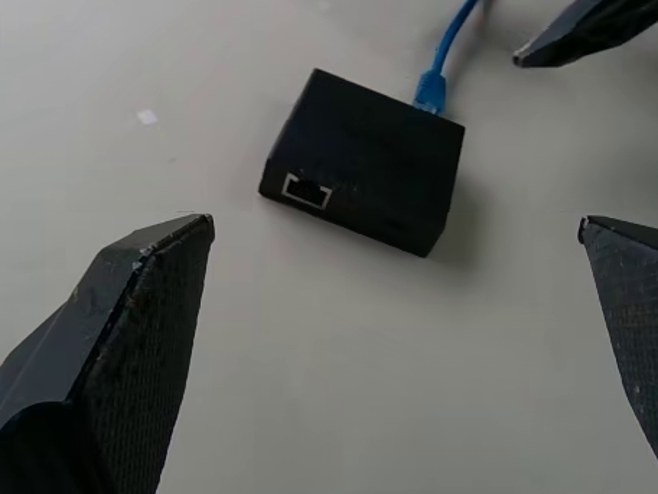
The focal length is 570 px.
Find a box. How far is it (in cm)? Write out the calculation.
Location: (367, 162)
Endpoints: (281, 129), (451, 195)
Span in pixels = √((451 − 281)² + (195 − 129)²) = 182 px
Physical span ≈ 5.7 cm
Distance = focal length × physical span ÷ span in pixels = 570 × 5.7 ÷ 182 = 17.9 cm
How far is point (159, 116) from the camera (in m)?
0.19
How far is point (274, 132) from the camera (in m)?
0.20
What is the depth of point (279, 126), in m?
0.20
